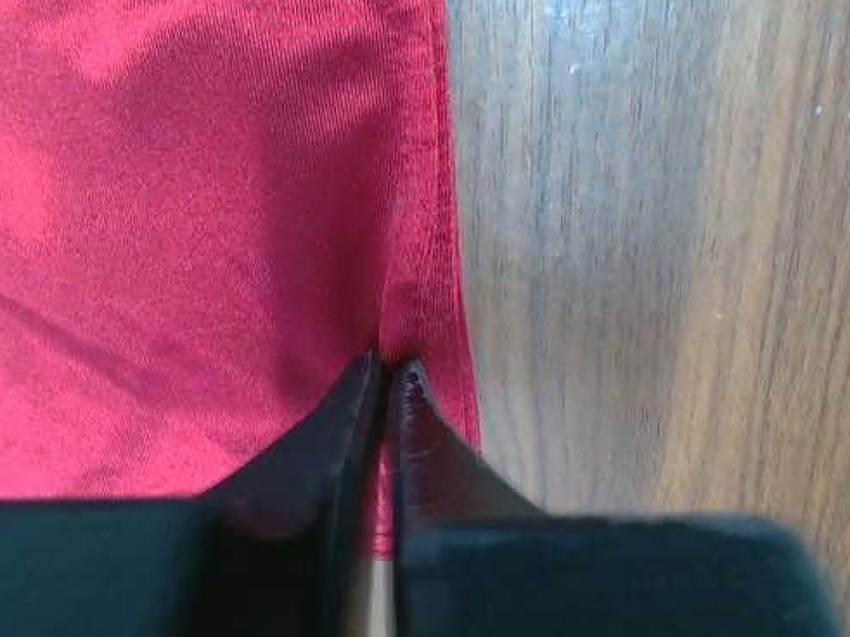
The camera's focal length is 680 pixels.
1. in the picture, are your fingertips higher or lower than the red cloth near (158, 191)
lower
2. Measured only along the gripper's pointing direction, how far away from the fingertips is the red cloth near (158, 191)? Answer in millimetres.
around 23 millimetres
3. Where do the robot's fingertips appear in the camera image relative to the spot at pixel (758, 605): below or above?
above
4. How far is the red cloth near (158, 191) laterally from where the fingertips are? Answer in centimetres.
4.7 centimetres to the left
